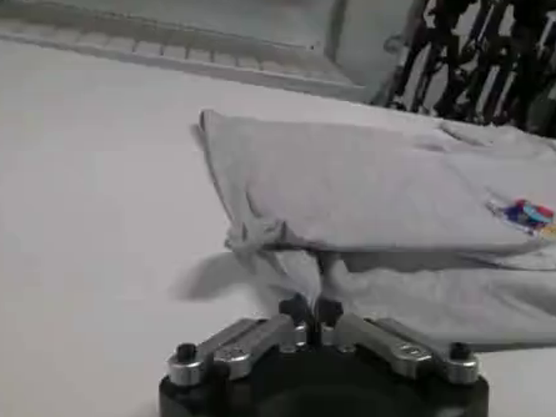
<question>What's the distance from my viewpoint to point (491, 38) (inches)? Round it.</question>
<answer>44 in</answer>
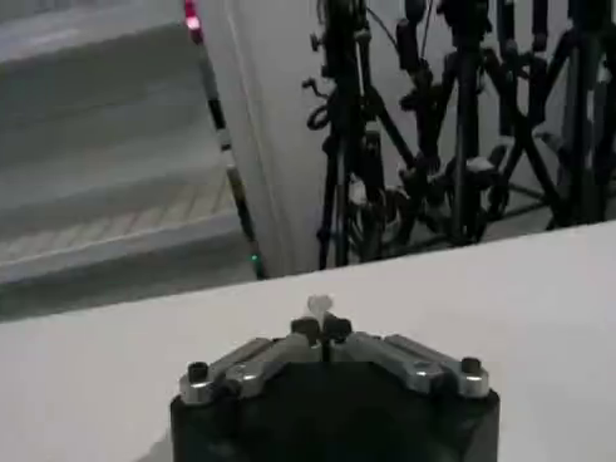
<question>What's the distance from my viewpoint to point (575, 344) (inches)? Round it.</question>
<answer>10 in</answer>
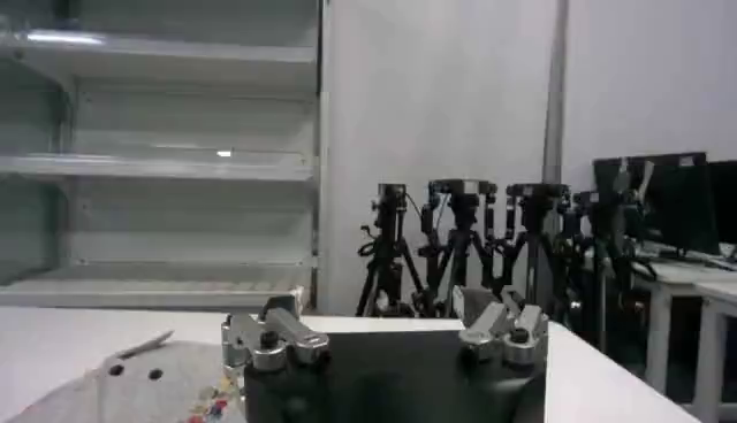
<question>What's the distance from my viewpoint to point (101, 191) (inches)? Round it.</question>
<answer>54 in</answer>
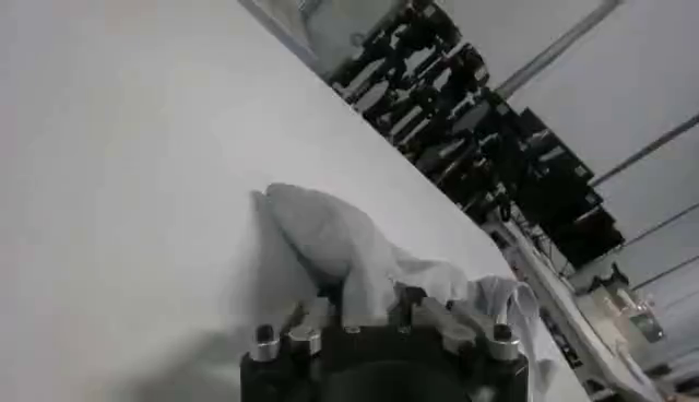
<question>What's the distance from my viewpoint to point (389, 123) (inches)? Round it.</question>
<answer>49 in</answer>
